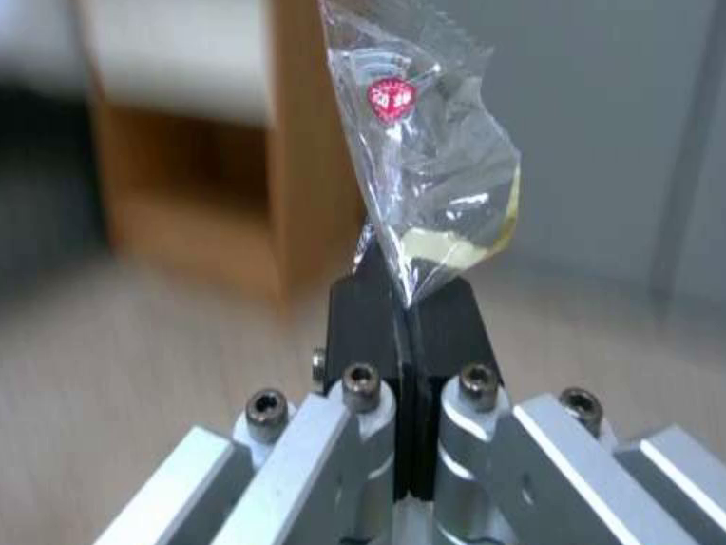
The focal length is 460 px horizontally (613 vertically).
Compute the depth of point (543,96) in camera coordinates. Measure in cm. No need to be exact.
77 centimeters.
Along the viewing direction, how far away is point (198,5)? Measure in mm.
622 millimeters.
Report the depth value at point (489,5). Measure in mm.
763 millimeters.
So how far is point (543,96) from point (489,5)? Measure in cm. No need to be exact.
14 centimeters.
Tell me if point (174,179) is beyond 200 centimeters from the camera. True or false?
False.
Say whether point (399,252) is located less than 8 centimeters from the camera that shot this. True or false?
False.
